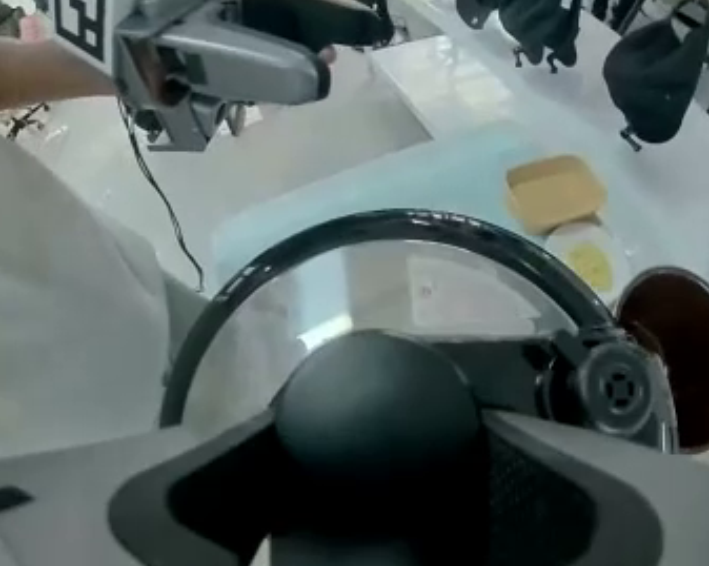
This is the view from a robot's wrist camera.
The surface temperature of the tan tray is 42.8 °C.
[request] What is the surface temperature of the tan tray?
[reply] 42.8 °C
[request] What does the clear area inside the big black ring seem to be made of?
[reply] It seems to be made of clear glass or plastic.
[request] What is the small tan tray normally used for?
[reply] It is normally used for holding or carrying small items or food.
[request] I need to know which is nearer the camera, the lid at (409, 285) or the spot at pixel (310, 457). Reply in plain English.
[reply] The spot at pixel (310, 457) sits closer.
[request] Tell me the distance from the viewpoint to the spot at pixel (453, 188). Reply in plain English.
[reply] That's 50.9 cm.
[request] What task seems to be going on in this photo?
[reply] A gripper seems to be handling a large see-through lid by its black knob.
